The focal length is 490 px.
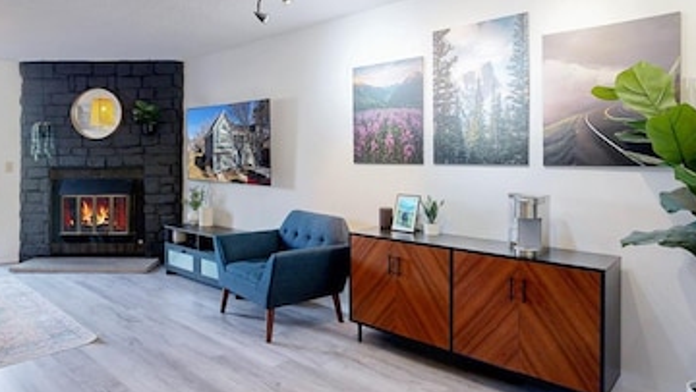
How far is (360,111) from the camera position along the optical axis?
158 inches

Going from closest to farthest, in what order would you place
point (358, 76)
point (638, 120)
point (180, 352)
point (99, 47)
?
point (638, 120)
point (180, 352)
point (358, 76)
point (99, 47)

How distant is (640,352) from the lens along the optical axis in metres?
2.97

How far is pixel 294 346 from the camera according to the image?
351 centimetres

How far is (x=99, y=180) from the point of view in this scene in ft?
18.7

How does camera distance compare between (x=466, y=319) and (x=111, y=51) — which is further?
(x=111, y=51)

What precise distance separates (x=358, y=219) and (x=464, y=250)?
50.9 inches

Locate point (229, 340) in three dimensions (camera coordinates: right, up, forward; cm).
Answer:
(-88, -103, 353)

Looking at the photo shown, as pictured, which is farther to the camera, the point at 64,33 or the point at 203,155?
the point at 203,155

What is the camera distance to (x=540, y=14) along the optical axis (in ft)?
10.2

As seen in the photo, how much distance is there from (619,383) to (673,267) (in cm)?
73

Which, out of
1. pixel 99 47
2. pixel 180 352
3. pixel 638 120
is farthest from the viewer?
pixel 99 47

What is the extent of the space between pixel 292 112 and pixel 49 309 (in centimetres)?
273

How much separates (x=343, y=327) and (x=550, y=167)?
1915 mm

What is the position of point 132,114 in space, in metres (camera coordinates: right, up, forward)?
(-2.67, 1.00, 5.66)

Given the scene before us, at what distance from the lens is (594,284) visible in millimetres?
2647

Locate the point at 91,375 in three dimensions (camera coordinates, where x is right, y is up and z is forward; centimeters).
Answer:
(-156, -108, 288)

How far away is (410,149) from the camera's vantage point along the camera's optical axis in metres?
3.75

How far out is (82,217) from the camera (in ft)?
18.6

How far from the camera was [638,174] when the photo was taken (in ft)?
9.40

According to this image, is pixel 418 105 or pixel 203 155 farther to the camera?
pixel 203 155

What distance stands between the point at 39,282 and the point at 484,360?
4.31 m

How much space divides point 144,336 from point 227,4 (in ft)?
8.52
